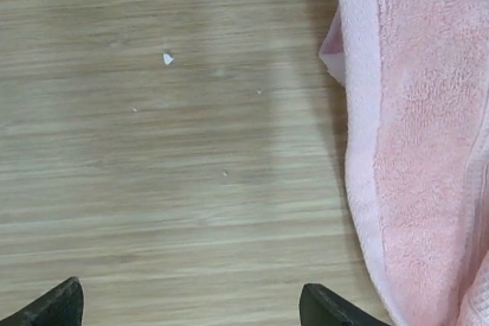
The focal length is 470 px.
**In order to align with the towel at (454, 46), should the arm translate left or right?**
right

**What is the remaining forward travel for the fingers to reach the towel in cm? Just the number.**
10.7

